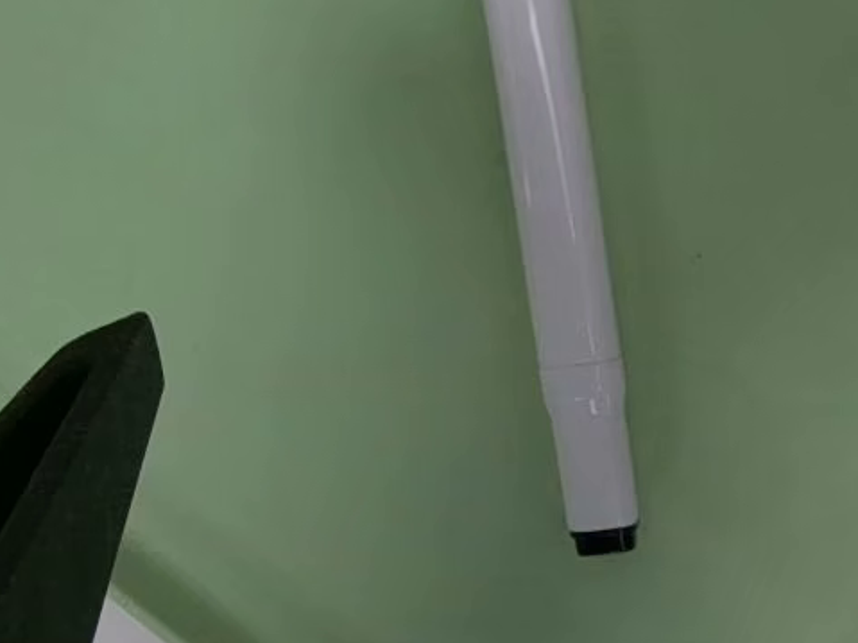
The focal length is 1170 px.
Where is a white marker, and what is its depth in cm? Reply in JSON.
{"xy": [545, 163], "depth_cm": 21.5}
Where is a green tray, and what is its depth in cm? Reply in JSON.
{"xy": [58, 108], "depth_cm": 24.2}
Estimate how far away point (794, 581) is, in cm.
22.8
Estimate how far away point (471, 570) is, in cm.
23.8
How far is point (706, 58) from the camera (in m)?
0.221
